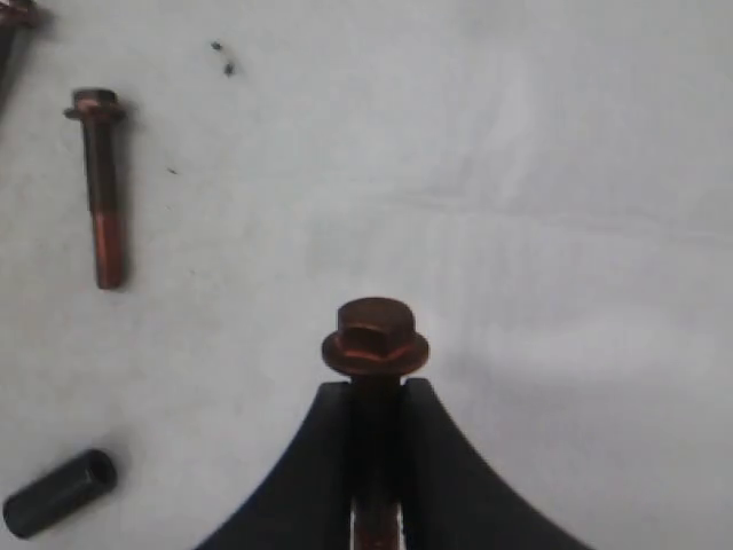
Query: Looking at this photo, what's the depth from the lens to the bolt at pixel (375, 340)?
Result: 9.6cm
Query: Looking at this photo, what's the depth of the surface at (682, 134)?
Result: 24.7cm
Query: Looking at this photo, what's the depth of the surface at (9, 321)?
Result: 23.3cm
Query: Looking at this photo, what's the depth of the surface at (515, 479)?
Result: 24.6cm
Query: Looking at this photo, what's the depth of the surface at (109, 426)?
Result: 23.6cm
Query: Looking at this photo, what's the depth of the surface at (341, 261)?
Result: 24.0cm
